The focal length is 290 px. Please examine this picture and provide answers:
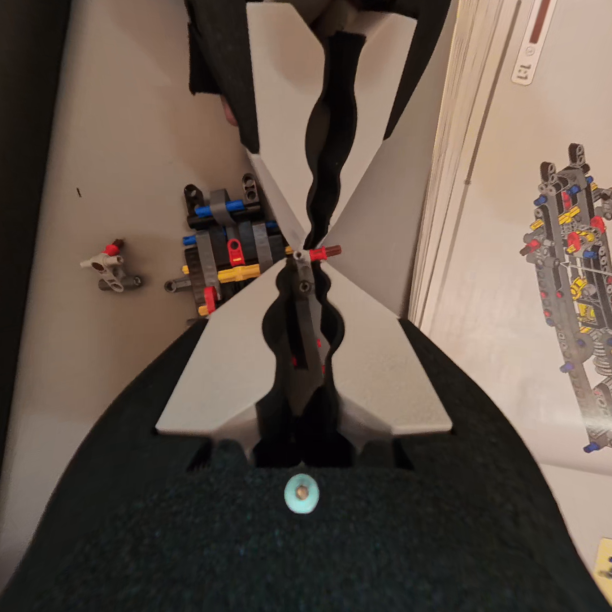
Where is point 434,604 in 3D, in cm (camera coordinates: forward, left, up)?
(4.0, -1.7, -3.9)

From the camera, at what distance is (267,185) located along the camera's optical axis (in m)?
0.12

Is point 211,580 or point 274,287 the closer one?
point 211,580

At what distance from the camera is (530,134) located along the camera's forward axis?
0.15m

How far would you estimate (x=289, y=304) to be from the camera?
16.2 centimetres

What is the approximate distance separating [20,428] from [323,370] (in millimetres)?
202

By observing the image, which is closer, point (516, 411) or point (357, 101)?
point (357, 101)

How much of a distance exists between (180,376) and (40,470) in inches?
8.11

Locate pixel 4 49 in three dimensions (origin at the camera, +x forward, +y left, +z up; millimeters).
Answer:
(146, 158, 134)

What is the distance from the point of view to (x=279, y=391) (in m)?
0.08

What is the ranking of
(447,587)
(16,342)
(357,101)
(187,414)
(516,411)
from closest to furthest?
(447,587) → (187,414) → (357,101) → (516,411) → (16,342)

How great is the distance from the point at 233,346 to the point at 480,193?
0.16 meters

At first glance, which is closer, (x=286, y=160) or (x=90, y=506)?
(x=90, y=506)

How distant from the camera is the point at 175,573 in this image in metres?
0.04

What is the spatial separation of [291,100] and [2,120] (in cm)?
17.0

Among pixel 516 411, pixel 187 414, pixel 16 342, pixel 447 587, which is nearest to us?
pixel 447 587

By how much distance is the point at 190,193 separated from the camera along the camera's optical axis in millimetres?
156

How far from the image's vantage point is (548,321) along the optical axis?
156 millimetres

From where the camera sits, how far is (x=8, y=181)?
0.16m

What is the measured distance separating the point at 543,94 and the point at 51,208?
28.9cm

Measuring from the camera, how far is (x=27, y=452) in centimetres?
19.6

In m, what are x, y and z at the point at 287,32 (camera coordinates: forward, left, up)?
(0.083, 0.006, 0.082)

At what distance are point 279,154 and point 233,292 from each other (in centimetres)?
8.2
